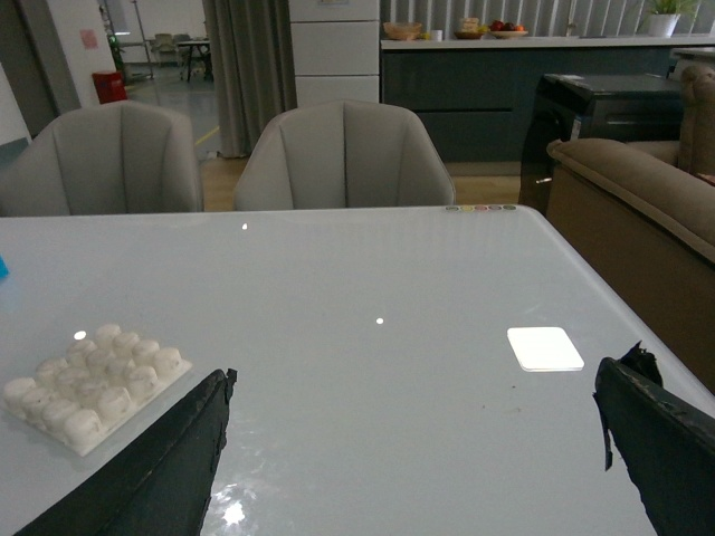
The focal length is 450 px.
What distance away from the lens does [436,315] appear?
57.8 centimetres

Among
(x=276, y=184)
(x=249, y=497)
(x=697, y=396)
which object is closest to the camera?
(x=249, y=497)

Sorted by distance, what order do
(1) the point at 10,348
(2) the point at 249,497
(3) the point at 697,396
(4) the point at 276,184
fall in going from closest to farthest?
(2) the point at 249,497
(3) the point at 697,396
(1) the point at 10,348
(4) the point at 276,184

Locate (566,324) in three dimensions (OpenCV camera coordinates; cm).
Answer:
(26.3, 6.4, 55.8)

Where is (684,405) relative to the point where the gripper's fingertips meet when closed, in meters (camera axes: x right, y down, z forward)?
(0.052, 0.002, -0.020)

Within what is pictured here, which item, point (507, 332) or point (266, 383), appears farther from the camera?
point (507, 332)

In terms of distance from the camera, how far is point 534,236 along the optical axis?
30.59 inches

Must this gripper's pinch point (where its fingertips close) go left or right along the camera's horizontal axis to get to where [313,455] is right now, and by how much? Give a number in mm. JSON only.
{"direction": "left", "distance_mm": 47}

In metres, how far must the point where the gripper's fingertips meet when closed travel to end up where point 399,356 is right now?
0.415

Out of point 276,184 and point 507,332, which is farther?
point 276,184

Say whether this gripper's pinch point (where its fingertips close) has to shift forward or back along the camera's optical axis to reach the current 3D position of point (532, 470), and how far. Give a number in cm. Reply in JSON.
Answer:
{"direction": "forward", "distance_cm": 27.6}

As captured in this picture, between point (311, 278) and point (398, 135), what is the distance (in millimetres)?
481

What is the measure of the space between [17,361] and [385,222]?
585 millimetres

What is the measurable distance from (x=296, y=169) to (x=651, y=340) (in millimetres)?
751

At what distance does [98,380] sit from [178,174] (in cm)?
63.2

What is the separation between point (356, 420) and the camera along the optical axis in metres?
0.426

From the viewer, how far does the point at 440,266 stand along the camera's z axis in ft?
2.275

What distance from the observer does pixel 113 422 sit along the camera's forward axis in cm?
39.6

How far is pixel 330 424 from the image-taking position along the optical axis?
16.60 inches

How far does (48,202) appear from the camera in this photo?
3.307 ft

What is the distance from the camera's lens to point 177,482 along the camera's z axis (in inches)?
3.00

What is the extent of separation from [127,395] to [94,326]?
0.645ft

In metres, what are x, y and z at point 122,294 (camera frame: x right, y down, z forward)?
(-0.337, 0.030, 0.632)

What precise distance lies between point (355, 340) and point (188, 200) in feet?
1.980

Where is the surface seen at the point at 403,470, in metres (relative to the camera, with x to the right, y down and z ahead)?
(0.039, 0.169, 0.379)

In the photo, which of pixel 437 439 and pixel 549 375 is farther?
pixel 549 375

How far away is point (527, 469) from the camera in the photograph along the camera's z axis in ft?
1.237
